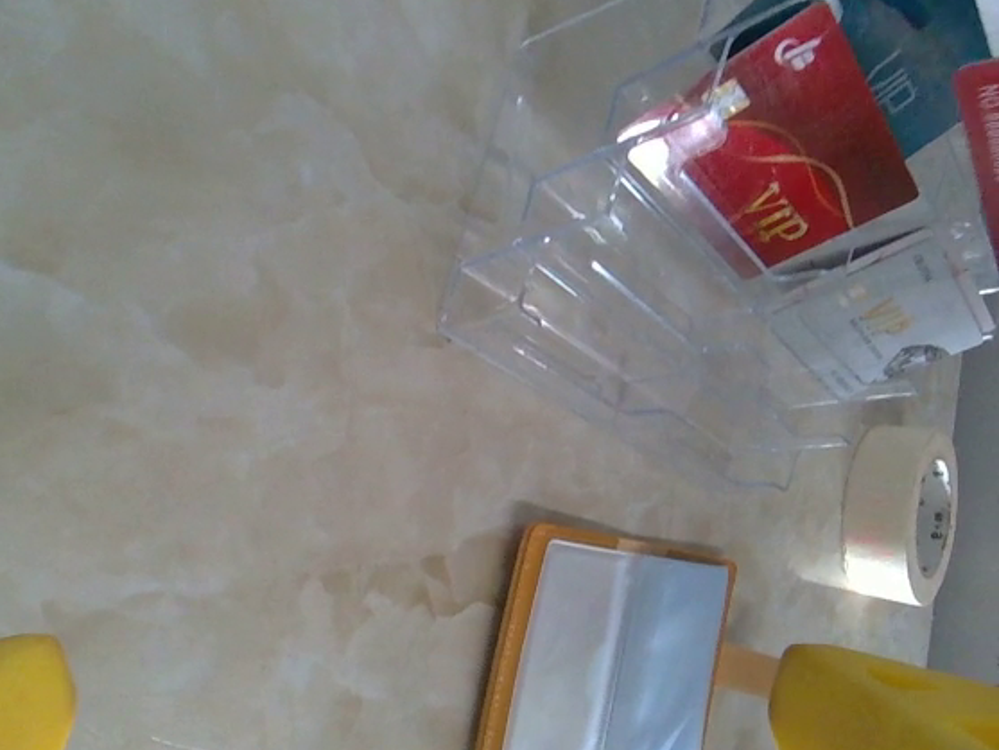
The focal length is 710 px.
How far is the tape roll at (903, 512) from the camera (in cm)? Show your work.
True size: about 11.3 cm
Edges: (892, 600), (906, 427)
Size in pixels = sqrt((906 - 892)^2 + (600 - 427)^2) = 174 px
Distance = focal length * true size / size in pixels = 710 * 11.3 / 174 = 46.1 cm
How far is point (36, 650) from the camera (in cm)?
8.7
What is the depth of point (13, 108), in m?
0.14
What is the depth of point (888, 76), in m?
0.19
